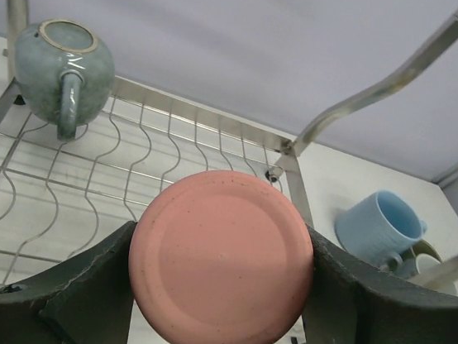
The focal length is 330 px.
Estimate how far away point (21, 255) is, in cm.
30.6
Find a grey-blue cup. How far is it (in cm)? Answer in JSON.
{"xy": [381, 226], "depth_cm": 46.6}
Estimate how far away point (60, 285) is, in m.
0.078
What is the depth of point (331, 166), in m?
0.655
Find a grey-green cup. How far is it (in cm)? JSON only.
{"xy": [64, 63], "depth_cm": 30.3}
